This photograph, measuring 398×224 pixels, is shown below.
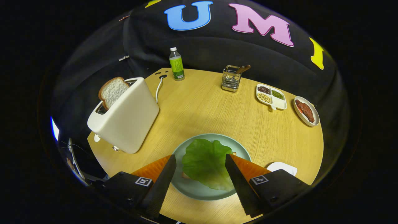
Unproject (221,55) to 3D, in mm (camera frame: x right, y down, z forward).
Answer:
(116, -405, 487)

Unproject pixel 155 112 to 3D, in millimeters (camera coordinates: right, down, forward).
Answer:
(-158, -16, 324)

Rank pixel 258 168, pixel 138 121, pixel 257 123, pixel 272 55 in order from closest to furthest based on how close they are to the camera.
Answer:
pixel 258 168, pixel 138 121, pixel 257 123, pixel 272 55

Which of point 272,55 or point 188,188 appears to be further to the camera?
point 272,55

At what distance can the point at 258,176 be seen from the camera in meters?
0.066

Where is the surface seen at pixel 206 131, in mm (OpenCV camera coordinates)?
(16, 54, 298)

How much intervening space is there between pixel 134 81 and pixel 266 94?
0.512 meters

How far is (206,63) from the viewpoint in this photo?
22.26 inches

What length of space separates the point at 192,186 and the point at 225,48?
0.690 metres

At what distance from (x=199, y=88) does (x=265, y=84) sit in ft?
1.175

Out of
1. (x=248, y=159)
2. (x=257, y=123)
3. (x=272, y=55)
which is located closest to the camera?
(x=248, y=159)

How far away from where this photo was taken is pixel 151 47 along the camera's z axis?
556 mm

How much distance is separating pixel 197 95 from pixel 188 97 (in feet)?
0.135

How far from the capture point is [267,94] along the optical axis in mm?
378

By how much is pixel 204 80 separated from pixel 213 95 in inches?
6.15

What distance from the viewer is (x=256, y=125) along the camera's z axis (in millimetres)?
305

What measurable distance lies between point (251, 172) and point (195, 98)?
369mm

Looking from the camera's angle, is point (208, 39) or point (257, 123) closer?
point (257, 123)

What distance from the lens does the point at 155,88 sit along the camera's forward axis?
1.617ft

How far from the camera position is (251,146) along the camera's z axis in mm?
256

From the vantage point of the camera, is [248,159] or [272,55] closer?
[248,159]

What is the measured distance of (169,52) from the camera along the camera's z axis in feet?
1.888

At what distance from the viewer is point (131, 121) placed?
22.1 cm
